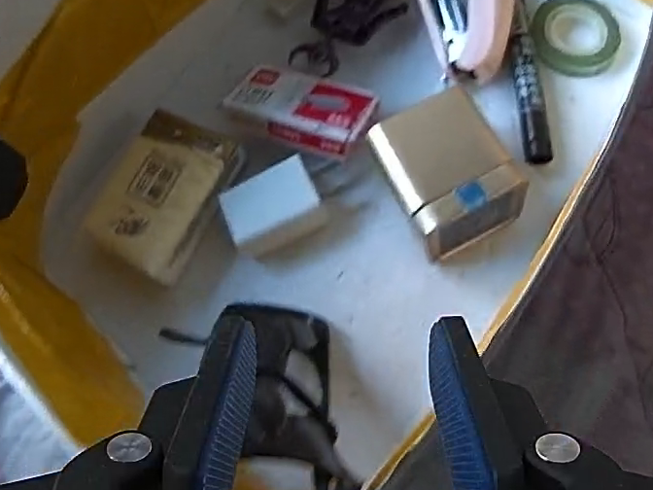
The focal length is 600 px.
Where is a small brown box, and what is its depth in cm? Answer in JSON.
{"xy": [459, 186], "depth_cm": 22.6}
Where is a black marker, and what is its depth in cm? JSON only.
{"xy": [524, 62], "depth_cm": 28.0}
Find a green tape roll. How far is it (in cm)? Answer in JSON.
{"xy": [577, 36], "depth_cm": 28.9}
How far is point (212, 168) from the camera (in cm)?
27.5
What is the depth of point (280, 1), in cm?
33.4
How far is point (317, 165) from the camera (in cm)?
29.1
